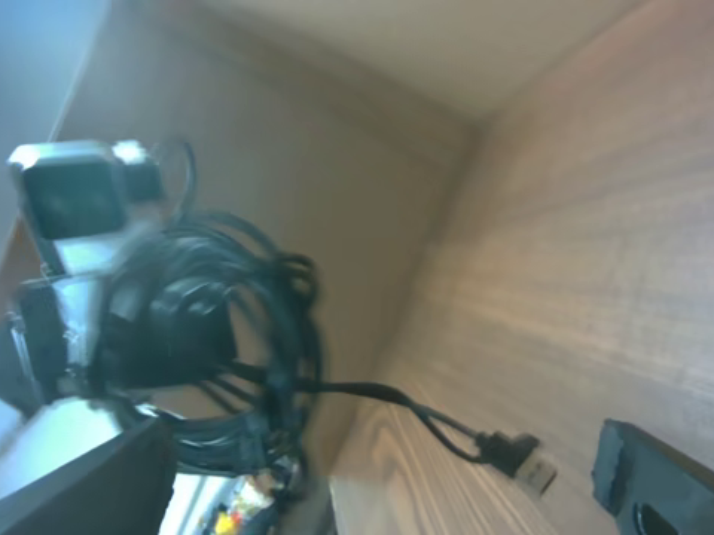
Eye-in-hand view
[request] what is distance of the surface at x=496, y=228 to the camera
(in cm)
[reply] 65.7 cm
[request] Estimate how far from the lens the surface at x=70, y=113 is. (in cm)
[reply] 95.8 cm
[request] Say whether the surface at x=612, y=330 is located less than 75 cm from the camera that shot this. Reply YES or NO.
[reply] YES
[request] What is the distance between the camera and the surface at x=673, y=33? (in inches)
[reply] 16.6 in
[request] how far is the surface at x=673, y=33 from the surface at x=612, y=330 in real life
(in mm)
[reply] 294 mm
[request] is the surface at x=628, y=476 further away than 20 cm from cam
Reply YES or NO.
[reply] NO
